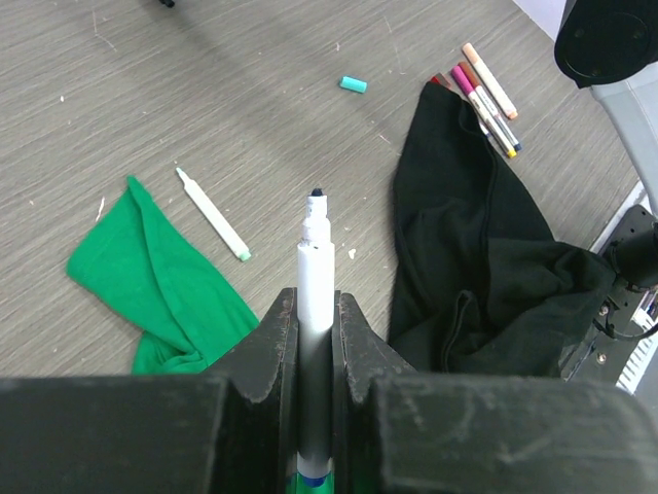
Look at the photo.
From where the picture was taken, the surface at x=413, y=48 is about 588 mm away.
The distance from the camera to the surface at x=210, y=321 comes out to 373 mm.
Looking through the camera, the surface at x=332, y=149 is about 491 mm away.
